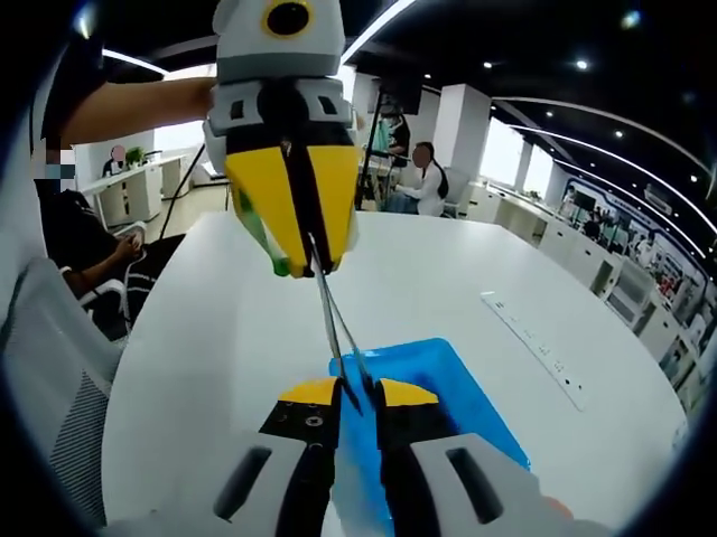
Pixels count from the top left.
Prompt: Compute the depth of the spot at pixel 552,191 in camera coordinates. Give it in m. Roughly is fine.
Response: 4.13 m.

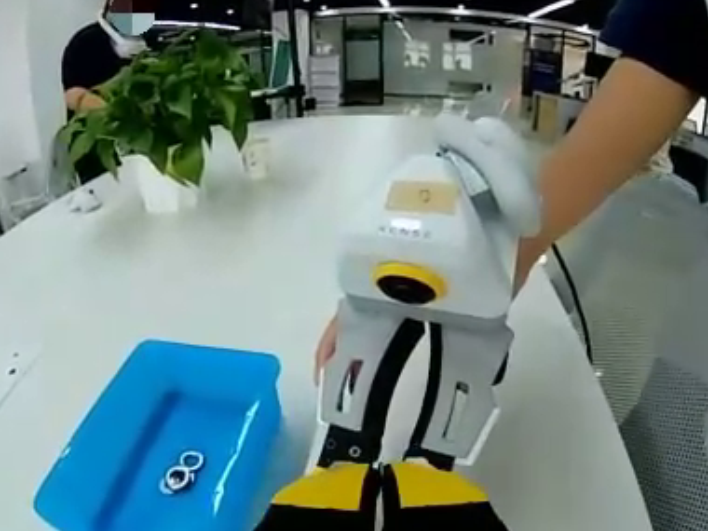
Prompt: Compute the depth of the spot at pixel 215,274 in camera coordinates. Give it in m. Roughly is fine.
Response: 0.47 m.

